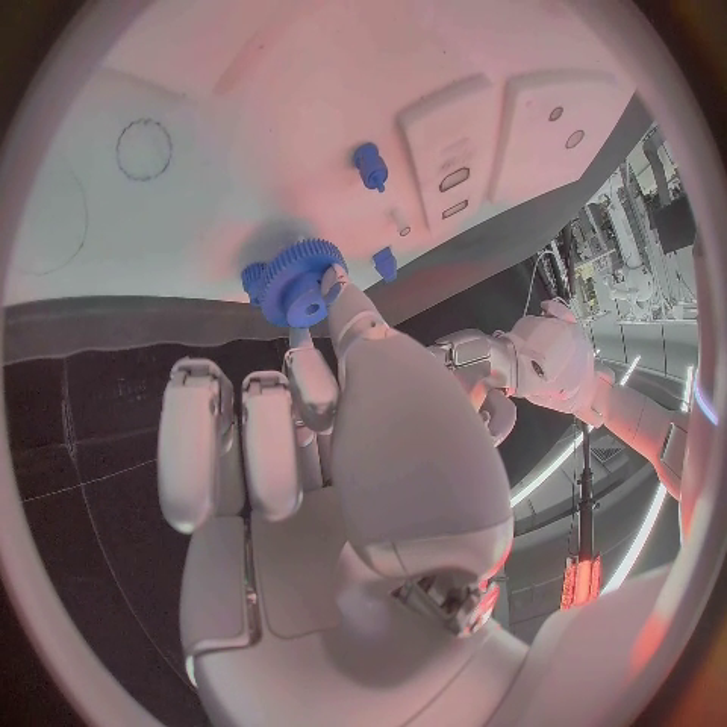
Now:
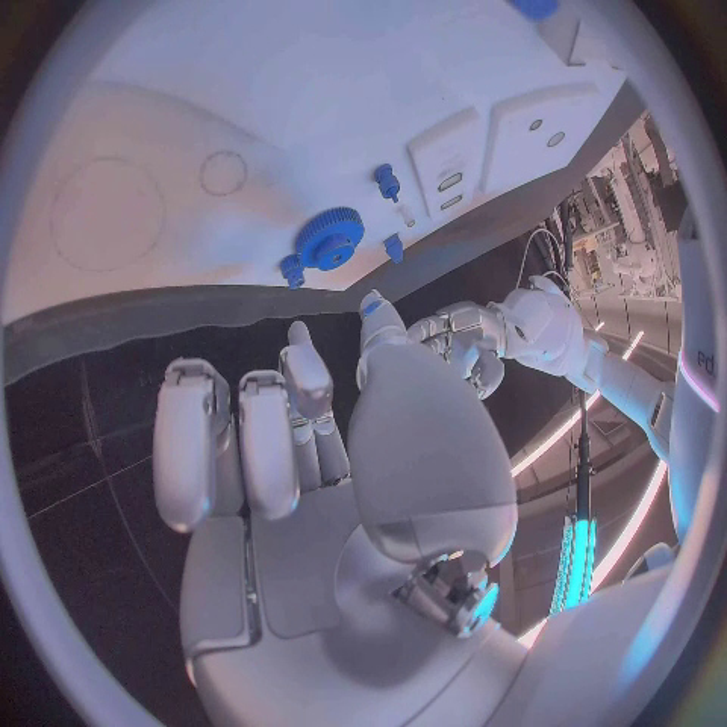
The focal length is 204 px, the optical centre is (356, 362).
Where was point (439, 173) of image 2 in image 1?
[441, 164]
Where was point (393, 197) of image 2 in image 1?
[378, 187]
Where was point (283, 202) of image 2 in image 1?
[230, 191]
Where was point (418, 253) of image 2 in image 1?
[415, 272]
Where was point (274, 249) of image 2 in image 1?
[231, 256]
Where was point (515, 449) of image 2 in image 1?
[514, 481]
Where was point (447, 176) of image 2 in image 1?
[450, 170]
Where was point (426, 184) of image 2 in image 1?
[423, 177]
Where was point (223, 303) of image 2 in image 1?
[183, 319]
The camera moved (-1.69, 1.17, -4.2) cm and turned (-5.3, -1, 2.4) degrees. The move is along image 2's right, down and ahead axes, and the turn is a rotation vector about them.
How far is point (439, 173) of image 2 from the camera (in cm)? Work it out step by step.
In image 1: (441, 164)
Lens distortion: too large to triangulate
Estimated depth ≈ 12.9 cm
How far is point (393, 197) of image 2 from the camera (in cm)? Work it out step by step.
In image 1: (378, 187)
Lens distortion: too large to triangulate
Estimated depth ≈ 12.5 cm
